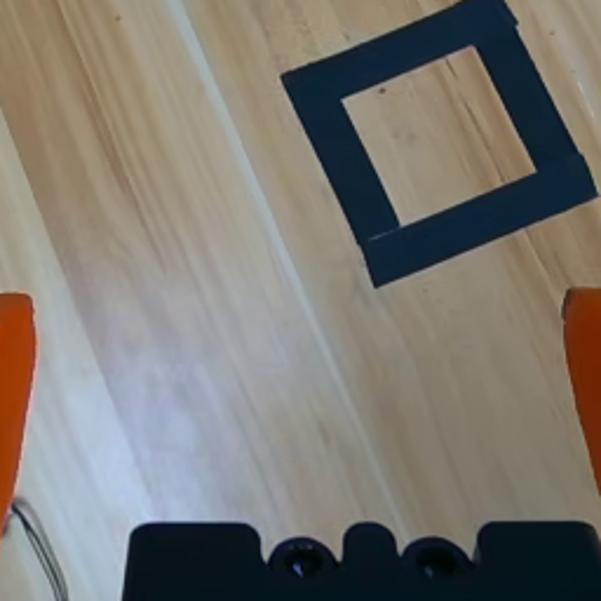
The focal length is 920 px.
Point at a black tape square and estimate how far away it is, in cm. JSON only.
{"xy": [397, 250], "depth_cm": 38.8}
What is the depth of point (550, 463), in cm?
37.2
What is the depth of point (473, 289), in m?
0.384
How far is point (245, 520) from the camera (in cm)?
37.4
